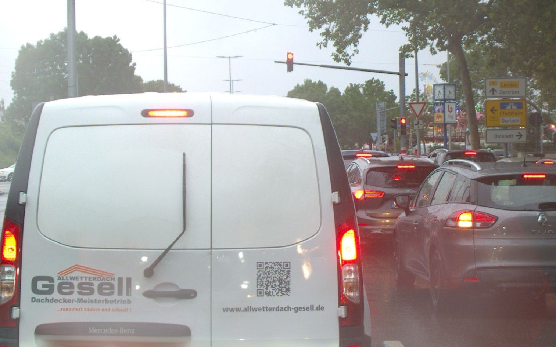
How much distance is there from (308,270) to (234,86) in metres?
0.87

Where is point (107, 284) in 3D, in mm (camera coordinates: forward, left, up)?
(5489, 747, -484)

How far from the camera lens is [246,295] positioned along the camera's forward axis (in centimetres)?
547

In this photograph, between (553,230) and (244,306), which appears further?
(553,230)

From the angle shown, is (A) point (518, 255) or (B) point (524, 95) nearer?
(A) point (518, 255)

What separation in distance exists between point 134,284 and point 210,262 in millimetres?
348

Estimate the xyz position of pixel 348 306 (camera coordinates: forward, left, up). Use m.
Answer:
(5.54, -0.31, -0.58)

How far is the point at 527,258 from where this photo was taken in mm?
11392

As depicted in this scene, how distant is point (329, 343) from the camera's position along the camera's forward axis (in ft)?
18.1

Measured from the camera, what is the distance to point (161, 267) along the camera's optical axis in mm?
5459

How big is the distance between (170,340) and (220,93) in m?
1.09

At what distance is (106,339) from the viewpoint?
5469mm

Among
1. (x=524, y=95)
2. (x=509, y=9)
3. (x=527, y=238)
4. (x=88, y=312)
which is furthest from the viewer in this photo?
(x=524, y=95)

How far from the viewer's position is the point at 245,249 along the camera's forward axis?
5.49m

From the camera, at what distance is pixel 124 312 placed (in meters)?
5.42

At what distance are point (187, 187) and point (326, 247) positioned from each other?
0.66 metres

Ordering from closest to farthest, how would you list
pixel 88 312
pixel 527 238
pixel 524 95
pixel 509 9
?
1. pixel 88 312
2. pixel 527 238
3. pixel 509 9
4. pixel 524 95

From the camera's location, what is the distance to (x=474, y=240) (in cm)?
1159

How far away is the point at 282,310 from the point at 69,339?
94 centimetres

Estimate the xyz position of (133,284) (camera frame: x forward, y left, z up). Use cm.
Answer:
(547, 63, -48)

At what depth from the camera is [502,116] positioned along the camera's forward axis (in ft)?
143

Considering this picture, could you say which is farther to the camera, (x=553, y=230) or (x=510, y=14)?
(x=510, y=14)

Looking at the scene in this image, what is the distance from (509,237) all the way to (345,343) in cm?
617
